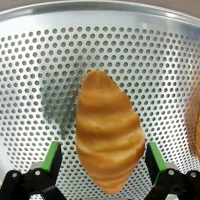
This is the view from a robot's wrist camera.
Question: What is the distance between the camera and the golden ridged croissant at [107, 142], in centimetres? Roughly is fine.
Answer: 12

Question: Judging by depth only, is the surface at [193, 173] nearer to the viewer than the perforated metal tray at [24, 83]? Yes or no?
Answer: Yes

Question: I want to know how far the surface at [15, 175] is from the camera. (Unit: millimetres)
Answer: 80

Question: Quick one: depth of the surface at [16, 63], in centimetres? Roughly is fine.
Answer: 13

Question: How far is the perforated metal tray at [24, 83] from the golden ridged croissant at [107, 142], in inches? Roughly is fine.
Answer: 4

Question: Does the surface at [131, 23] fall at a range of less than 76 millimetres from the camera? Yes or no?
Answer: No

